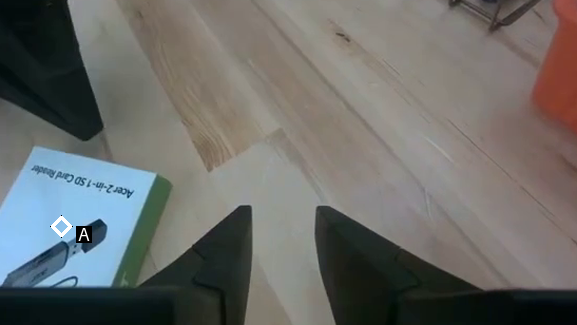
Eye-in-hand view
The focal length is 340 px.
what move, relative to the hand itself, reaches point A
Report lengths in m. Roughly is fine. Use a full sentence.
The TCP reaches point A after a tool-frame translation of 0.10 metres to the left, 0.03 metres down and 0.05 metres forward.
